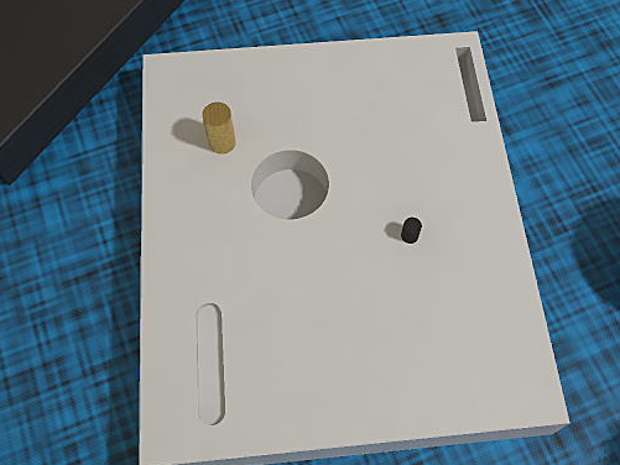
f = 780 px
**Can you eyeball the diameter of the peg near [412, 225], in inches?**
0.3 inches.

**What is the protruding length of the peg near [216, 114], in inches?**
0.9 inches.

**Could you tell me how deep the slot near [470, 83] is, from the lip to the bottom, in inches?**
0.4 inches.

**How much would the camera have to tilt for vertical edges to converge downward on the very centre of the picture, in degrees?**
24°.

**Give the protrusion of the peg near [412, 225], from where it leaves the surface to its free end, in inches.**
0.4 inches.

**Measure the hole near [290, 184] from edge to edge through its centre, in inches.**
1.3 inches.

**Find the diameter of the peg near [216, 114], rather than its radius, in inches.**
0.5 inches.

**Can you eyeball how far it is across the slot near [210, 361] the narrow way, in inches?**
0.4 inches.

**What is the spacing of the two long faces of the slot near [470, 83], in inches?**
0.3 inches.

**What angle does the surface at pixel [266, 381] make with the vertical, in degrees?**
90°.

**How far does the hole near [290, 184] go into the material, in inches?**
0.7 inches.

